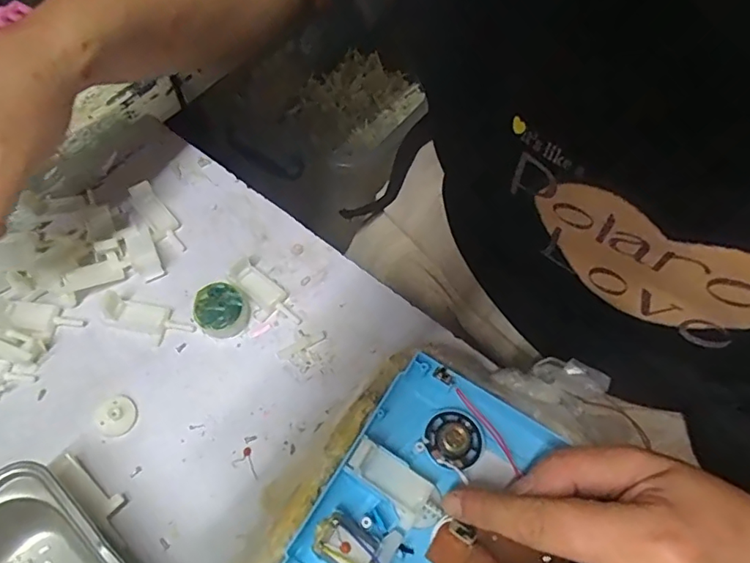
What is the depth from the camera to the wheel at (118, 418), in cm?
30.7
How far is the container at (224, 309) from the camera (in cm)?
33.2
